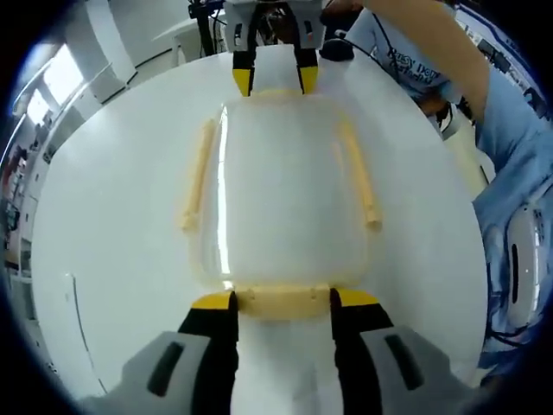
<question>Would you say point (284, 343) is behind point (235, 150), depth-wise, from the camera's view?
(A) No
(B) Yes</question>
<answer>A</answer>
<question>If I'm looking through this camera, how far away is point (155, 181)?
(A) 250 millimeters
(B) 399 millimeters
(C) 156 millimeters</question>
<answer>C</answer>
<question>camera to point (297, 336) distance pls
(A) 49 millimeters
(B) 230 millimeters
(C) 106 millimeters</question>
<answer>C</answer>
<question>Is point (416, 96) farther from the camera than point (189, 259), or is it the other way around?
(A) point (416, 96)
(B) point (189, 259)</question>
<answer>A</answer>
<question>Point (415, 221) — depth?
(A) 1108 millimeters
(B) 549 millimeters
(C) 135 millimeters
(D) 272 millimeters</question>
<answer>C</answer>
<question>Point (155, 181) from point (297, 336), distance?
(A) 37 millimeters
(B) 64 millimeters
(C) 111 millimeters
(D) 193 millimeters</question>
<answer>D</answer>
